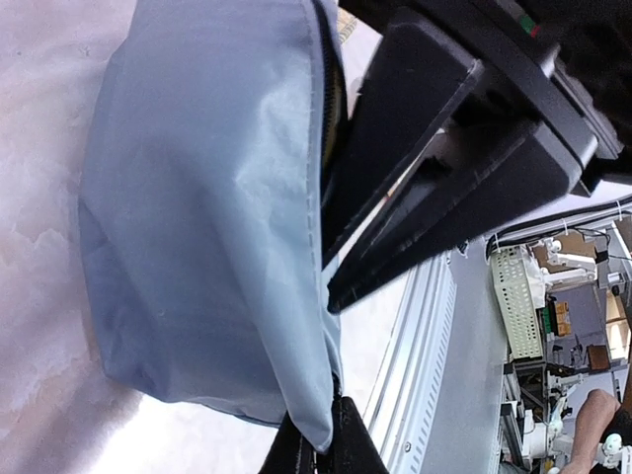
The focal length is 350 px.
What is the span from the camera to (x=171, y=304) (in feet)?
0.272

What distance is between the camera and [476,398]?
1.604 feet

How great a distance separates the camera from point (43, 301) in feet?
0.336

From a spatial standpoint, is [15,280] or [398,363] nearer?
[15,280]

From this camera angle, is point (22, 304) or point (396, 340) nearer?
point (22, 304)

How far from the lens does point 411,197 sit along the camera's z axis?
0.080 meters

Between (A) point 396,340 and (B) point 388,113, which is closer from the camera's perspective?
(B) point 388,113

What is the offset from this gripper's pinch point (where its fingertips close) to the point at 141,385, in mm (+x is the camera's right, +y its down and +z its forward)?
(-66, 4, 16)

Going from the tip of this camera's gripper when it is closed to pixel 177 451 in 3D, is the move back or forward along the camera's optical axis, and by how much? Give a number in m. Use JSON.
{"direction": "forward", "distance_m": 0.034}

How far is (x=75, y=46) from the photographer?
0.415 ft

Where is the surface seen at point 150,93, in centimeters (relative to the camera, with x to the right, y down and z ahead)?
(-3.9, -3.4, 7.0)

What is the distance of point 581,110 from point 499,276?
769 millimetres

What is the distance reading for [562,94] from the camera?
64 millimetres

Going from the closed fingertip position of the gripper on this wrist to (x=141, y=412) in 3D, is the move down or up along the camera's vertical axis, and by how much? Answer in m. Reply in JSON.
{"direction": "down", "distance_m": 0.023}

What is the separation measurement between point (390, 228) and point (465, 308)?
504 millimetres

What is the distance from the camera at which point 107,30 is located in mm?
142

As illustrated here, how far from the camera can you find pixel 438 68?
6.0 cm

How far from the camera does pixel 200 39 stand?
6.7 centimetres

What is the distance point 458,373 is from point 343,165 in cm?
45.0

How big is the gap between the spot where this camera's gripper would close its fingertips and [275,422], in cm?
1.9

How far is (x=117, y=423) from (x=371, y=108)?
0.476ft

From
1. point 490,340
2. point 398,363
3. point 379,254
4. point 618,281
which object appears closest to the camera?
point 379,254

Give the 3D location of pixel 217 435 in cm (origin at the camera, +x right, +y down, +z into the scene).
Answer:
(-4.9, 9.7, 14.8)

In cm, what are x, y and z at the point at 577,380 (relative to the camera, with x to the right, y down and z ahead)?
(242.8, 133.2, 243.0)

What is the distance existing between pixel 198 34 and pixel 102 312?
99mm

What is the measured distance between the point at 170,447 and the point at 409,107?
159 mm

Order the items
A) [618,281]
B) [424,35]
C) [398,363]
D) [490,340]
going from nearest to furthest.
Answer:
[424,35] → [398,363] → [490,340] → [618,281]
